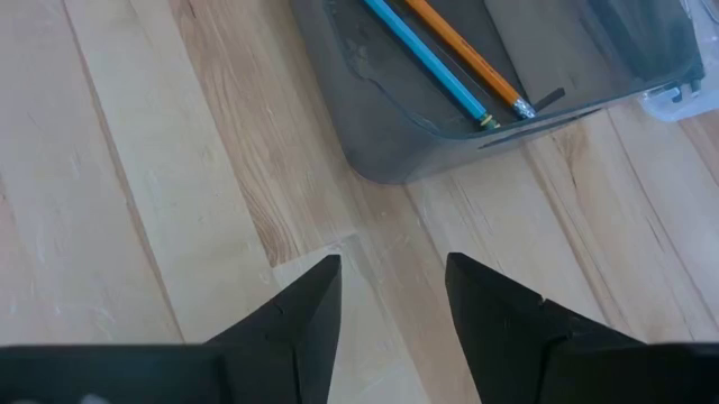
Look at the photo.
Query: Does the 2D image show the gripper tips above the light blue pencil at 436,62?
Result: No.
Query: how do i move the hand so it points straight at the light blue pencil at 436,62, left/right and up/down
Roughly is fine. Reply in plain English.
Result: 3 centimeters right and 6 centimeters up, then it's aligned.
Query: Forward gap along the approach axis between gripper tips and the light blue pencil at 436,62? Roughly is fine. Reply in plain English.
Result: The light blue pencil at 436,62: 13 centimeters.
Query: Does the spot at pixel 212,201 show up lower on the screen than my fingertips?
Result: No.
